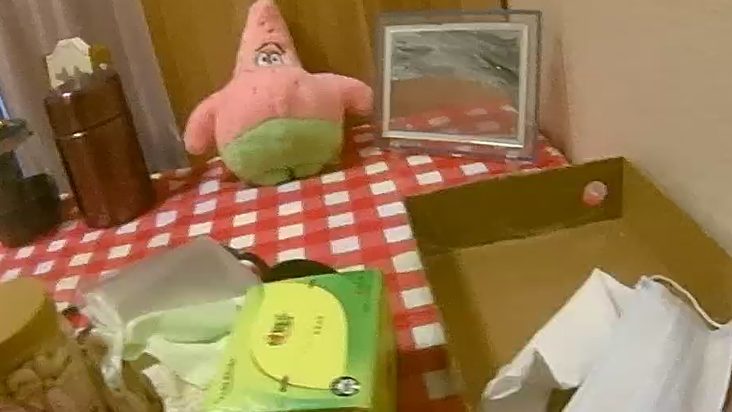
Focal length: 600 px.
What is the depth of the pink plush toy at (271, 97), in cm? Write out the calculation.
Real size ≈ 16.4 cm
Edge pixels: (231, 75), (343, 137)
Size in pixels = √((343 − 231)² + (137 − 75)²) = 128 px
Depth = focal length × real size / size in pixels = 600 × 16.4 / 128 = 76.9 cm
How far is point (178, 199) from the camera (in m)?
0.784
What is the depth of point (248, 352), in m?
0.351
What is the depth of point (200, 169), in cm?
86.5
